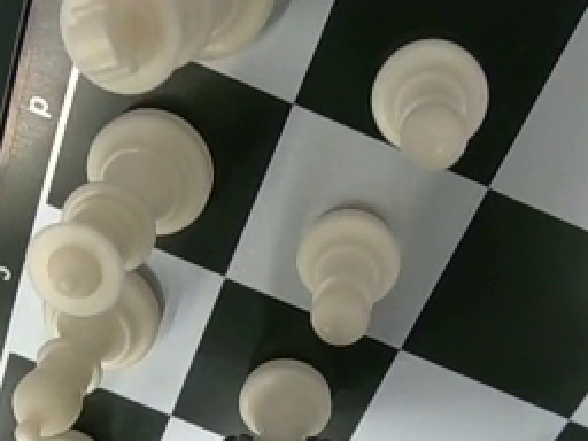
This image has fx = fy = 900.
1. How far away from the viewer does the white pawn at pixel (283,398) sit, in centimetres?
~14.9 centimetres
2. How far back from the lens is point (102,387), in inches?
~6.4 inches
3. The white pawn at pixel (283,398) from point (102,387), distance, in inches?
~1.4 inches
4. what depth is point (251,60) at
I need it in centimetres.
~13.4 centimetres
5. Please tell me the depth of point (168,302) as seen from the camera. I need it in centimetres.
~15.3 centimetres
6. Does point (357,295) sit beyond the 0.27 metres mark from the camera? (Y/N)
N
